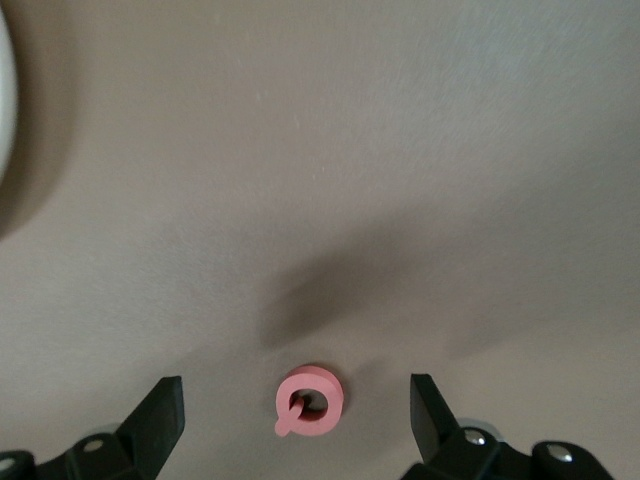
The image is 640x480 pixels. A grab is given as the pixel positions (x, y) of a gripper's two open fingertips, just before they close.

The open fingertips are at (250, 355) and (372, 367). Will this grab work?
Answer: No

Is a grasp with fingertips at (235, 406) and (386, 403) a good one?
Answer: Yes

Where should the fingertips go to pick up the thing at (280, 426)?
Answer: [[255, 397], [364, 403]]

